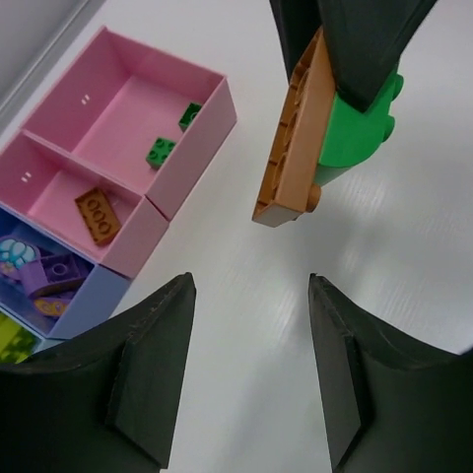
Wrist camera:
Q: Should a planner that only sees the right half of the picture be able to grasp the purple brick at pixel column 57, row 273?
A: No
Q: To slide the purple brick at pixel column 57, row 273 toward the green lego at pixel column 355, row 135, which way do I push it, left or right, from the camera's view?
A: Right
Q: If the green lego at pixel column 355, row 135 were picked up and set down right beside the purple brick at pixel column 57, row 273, would it have moved mostly toward the camera or away from the camera?
A: Away from the camera
